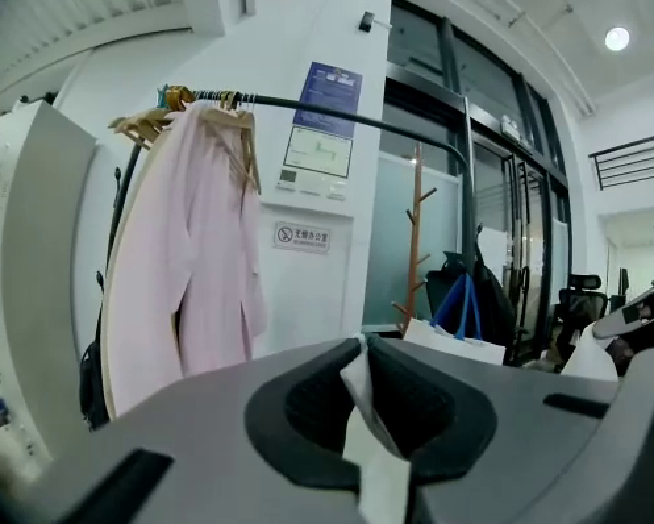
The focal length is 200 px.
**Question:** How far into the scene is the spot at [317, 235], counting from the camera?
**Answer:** ~35.2 inches

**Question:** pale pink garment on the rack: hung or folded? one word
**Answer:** Hung

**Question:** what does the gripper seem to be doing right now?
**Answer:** Holding a thin whitish item between its jaws

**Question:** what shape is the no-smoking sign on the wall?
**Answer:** It's a wide, flat rectangle.

